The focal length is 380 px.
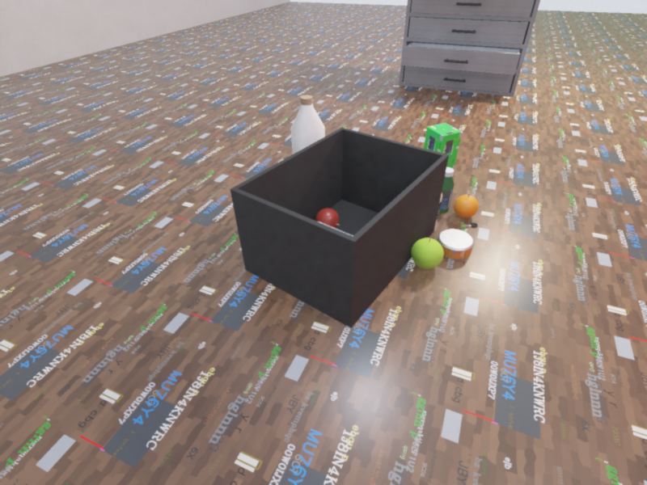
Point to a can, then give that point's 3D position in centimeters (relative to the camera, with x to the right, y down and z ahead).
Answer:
(455, 244), at (31.7, 0.5, 91.9)

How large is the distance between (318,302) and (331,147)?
1.412 feet

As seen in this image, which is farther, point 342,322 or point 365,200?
point 365,200

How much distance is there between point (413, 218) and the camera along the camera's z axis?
840 millimetres

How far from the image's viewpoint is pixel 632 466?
1.836 feet

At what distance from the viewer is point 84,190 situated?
4.011ft

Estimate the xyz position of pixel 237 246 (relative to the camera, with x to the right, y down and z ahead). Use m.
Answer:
(-0.221, 0.011, 0.981)

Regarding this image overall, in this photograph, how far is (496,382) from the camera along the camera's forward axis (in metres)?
0.669

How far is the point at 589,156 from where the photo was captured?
53.37 inches

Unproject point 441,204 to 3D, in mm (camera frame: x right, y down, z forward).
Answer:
(330, -105, 1067)

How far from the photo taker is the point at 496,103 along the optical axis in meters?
1.804

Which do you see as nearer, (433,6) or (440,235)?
(440,235)

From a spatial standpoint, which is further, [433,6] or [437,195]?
[433,6]

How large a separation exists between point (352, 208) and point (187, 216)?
47.3 centimetres

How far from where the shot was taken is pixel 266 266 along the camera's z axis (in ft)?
2.769

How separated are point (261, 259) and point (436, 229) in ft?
1.582

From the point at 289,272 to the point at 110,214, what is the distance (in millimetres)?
645

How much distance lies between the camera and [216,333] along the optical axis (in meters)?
0.764
